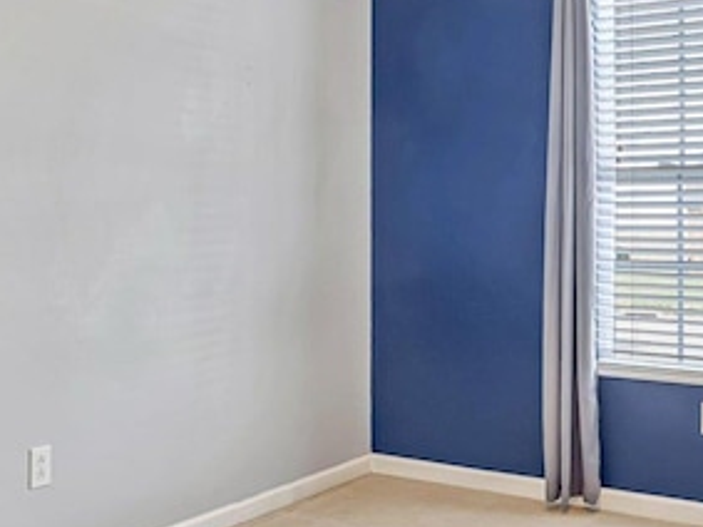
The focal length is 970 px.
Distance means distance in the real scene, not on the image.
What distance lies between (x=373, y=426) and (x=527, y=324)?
897 mm

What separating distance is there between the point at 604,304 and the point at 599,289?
0.06 metres

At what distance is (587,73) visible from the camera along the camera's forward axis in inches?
145

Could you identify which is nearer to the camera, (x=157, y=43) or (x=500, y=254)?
(x=157, y=43)

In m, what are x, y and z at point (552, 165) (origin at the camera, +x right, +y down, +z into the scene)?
(0.79, -0.38, 3.75)

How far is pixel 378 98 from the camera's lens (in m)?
4.33

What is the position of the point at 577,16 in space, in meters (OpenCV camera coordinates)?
(0.88, -0.96, 3.70)

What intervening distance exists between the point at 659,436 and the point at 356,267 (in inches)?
57.3

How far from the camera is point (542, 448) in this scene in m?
3.93

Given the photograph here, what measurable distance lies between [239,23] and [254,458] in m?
1.63

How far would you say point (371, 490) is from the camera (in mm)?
4044

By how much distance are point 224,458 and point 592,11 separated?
2.22 m

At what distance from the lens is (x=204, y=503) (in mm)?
3475

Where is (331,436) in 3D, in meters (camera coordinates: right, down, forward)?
(-0.08, 0.73, 4.15)

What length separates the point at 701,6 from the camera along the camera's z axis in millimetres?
3560

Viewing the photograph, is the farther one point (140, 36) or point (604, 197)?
point (604, 197)

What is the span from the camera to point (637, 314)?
3.76 meters

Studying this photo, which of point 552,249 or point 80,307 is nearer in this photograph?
point 80,307

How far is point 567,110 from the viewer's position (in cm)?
370

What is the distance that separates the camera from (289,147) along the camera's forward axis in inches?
153

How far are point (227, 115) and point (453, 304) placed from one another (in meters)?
1.30
